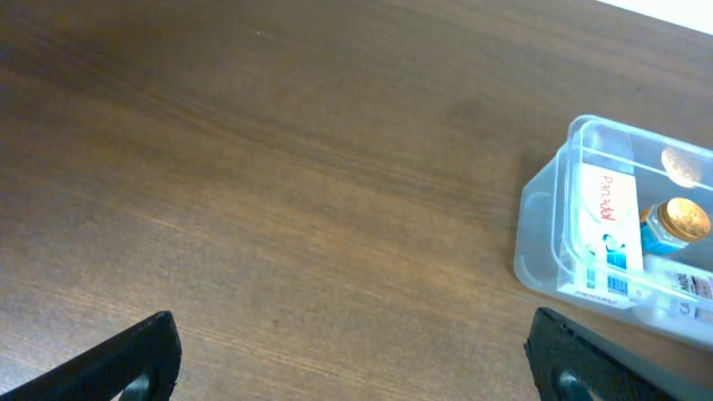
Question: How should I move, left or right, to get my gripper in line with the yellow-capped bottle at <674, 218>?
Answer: Right!

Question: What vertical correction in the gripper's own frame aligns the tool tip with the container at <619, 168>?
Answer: Shift 46 mm down.

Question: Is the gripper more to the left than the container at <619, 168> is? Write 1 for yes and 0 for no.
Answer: 1

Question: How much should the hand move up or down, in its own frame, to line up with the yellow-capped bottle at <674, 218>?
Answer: It's 82 mm down.

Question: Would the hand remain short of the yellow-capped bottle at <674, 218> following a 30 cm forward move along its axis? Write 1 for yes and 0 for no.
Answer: 0

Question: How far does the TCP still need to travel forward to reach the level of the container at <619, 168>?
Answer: 240 mm or so.

